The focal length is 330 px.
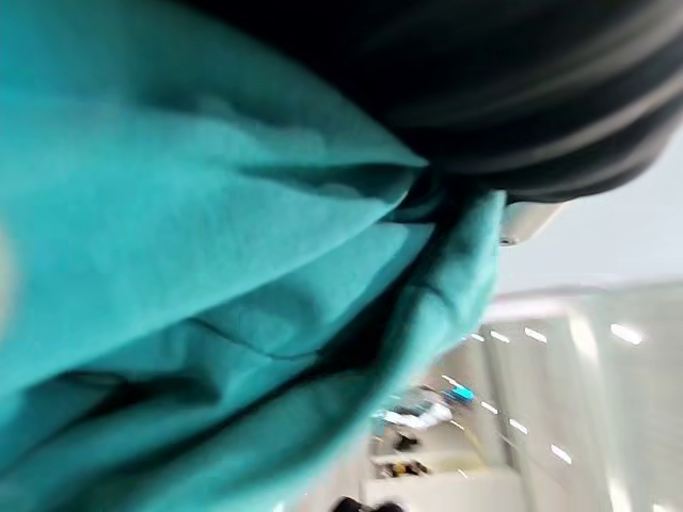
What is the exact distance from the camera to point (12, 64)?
0.039 metres

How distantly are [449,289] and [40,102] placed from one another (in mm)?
72

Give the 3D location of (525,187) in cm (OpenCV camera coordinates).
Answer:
(4.0, -2.0, 7.5)

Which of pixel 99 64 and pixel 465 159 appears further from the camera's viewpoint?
pixel 465 159

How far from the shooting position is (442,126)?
65 millimetres

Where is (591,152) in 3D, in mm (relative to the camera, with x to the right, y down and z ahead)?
(48, -24, 66)

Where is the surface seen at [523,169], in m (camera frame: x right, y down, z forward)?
(0.037, -0.023, 0.071)

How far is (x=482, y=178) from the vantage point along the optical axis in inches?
3.07

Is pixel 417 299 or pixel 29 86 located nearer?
pixel 29 86

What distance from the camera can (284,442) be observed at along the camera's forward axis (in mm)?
62

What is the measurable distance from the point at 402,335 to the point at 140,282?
4.8cm

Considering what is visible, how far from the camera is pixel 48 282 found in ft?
0.143

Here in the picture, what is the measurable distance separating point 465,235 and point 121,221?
65mm

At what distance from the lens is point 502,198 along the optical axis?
82 mm

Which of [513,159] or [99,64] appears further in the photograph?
[513,159]

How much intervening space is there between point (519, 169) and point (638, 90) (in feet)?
0.071

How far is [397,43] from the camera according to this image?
0.055m

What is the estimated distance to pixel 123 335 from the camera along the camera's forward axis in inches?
1.95

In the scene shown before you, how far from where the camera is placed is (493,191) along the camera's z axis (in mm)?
80

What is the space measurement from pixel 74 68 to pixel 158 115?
0.011 m

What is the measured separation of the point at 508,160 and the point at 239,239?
0.054 metres
